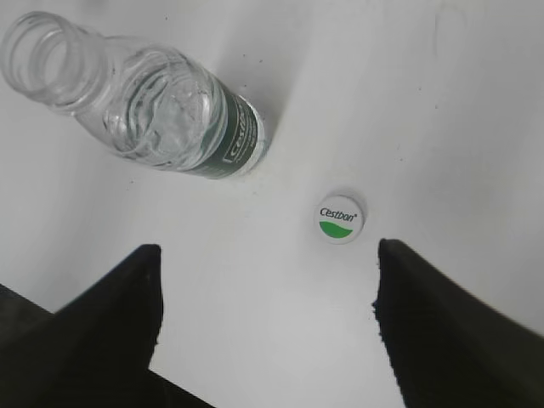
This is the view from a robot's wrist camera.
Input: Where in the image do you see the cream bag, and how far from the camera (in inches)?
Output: This photo doesn't show any cream bag.
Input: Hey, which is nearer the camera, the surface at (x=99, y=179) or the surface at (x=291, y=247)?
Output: The surface at (x=291, y=247).
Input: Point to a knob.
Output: There isn't a knob in this view.
